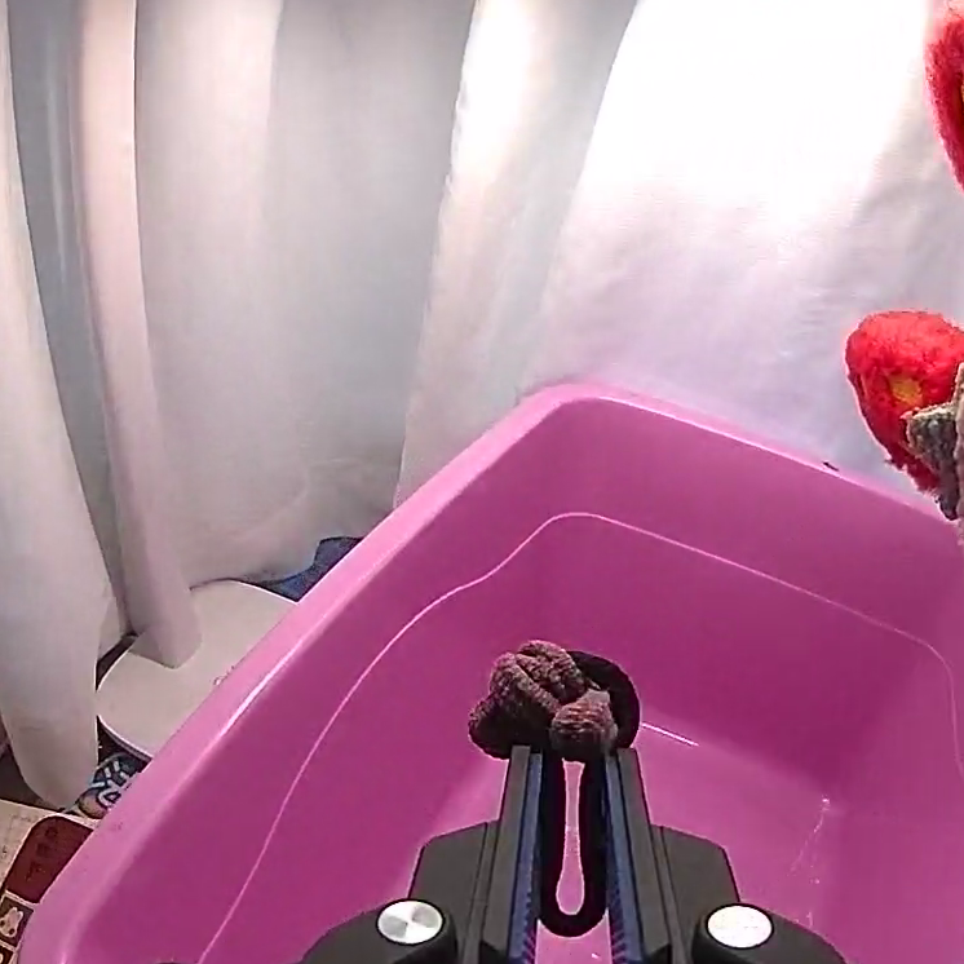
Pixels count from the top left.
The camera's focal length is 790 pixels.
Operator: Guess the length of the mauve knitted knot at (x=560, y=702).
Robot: 25 mm
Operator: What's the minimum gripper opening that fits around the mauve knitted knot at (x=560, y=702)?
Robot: 17 mm
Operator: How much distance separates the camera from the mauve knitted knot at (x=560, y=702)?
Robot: 124 mm
